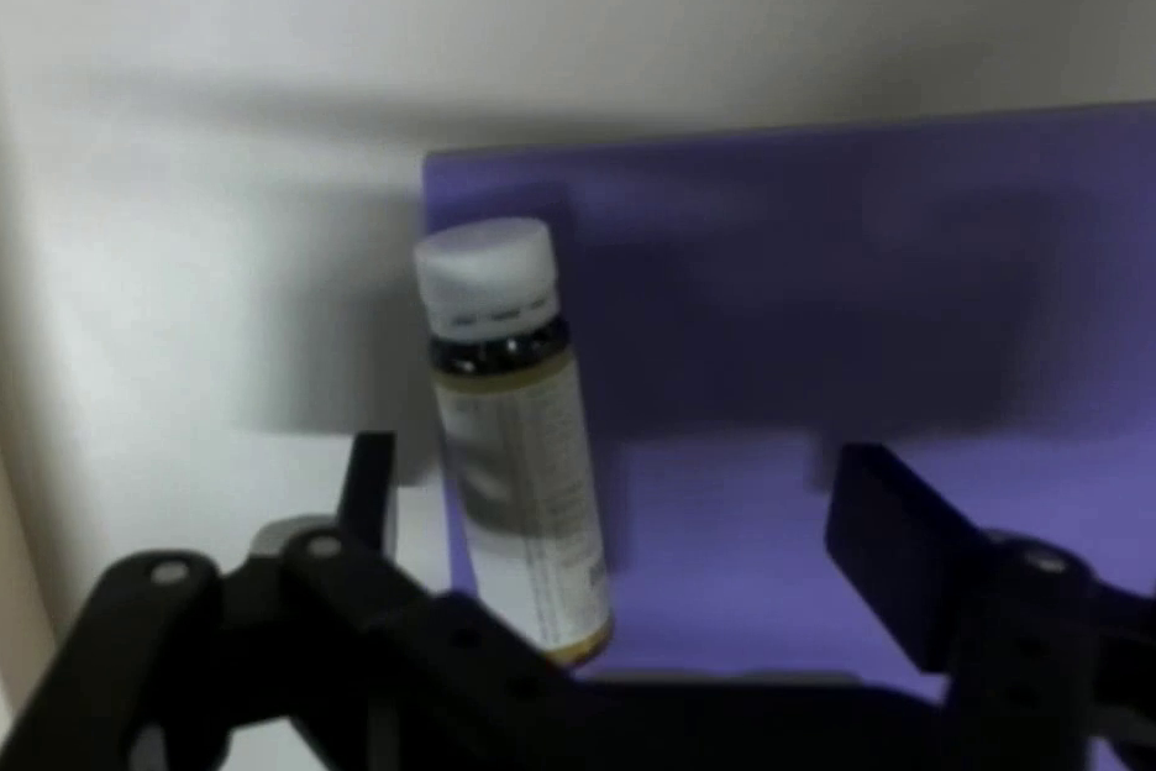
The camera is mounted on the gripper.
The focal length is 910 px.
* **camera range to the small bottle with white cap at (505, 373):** 13.9 cm
